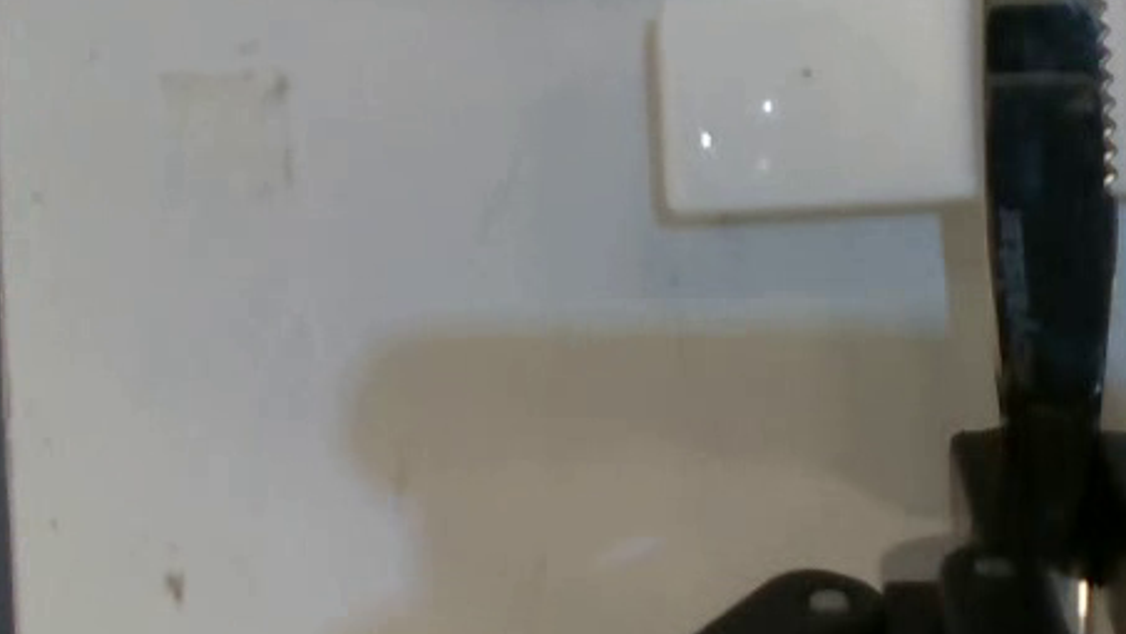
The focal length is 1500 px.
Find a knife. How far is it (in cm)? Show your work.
Pixel: (1047, 83)
Edge pixels: (985, 110), (1109, 107)
Apparent span = √((1109 − 985)² + (110 − 107)²) = 124 px
Physical span ≈ 1.4 cm
Distance = focal length × physical span ÷ apparent span = 1500 × 1.4 ÷ 124 = 16.9 cm
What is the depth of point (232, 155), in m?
0.224
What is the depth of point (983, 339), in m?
0.217
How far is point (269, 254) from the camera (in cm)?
22.5
